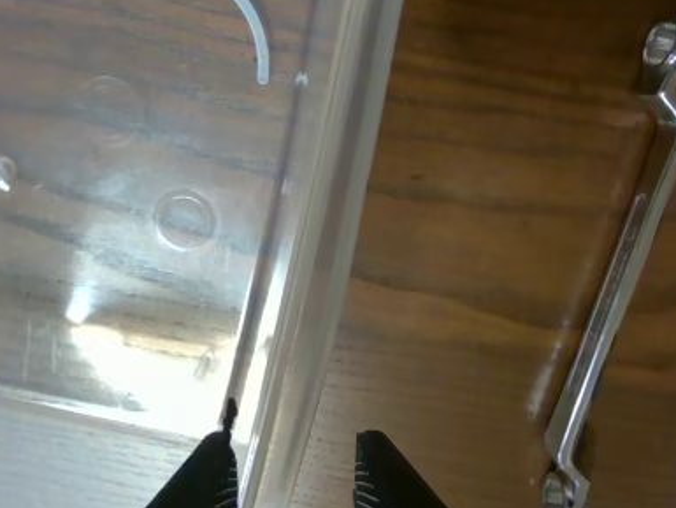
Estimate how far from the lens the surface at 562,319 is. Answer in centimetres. Its depth is about 19.4 centimetres.
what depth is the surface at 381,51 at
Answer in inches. I'd estimate 6.5 inches.
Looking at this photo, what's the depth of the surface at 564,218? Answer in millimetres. Around 183 millimetres.
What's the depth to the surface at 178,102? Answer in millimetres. Maybe 168 millimetres.
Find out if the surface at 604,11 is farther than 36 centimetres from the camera No
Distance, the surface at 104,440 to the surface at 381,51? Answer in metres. About 0.166 metres apart.
